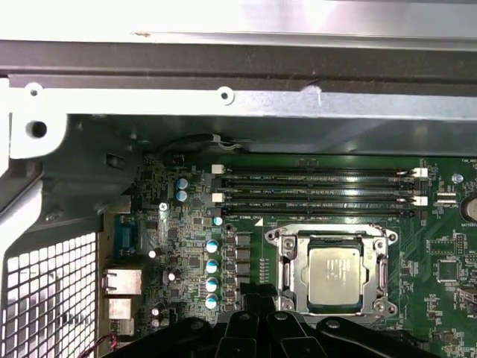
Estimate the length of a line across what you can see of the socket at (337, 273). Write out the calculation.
True span ≈ 8.4 cm
Edges: (277, 273), (388, 274)
Span in pixels = √((388 − 277)² + (274 − 273)²) = 111 px
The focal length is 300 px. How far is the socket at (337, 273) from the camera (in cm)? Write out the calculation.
Distance = focal length × true span ÷ span in pixels = 300 × 8.4 ÷ 111 = 22.7 cm
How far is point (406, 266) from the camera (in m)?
0.23
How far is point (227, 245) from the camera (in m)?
0.22
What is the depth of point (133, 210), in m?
0.22
